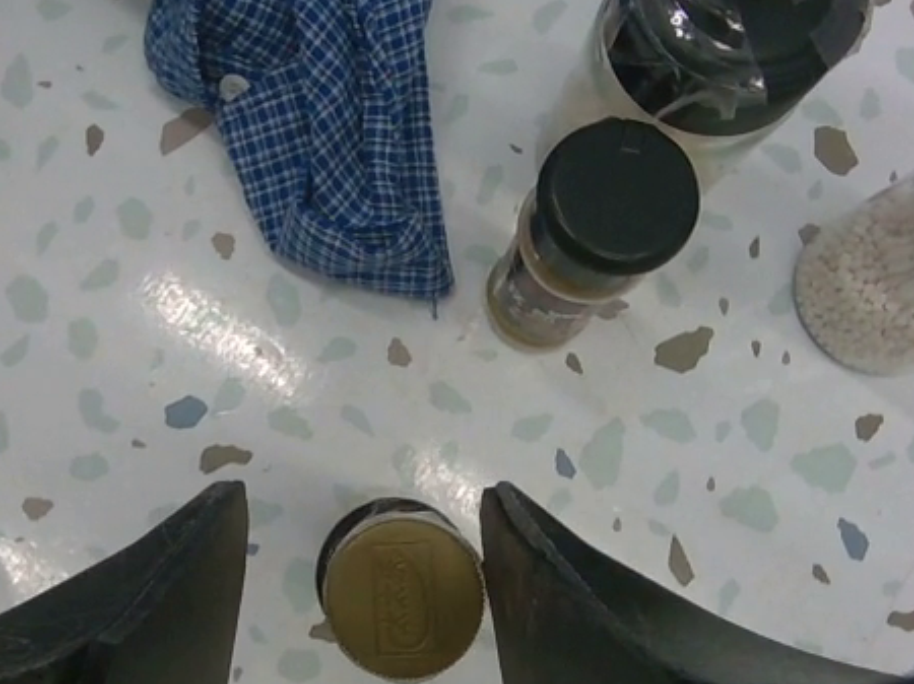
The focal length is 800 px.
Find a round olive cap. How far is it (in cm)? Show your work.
Position in the image: (403, 597)
Edge pixels: (332, 628), (479, 569)
Size in pixels = sqrt((479 - 332)^2 + (628 - 569)^2) = 158 px
Physical size: about 2.7 cm
Distance = focal length * physical size / size in pixels = 800 * 2.7 / 158 = 13.7 cm
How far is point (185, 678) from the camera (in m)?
0.10
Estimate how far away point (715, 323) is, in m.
0.30
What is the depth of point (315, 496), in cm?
29.2
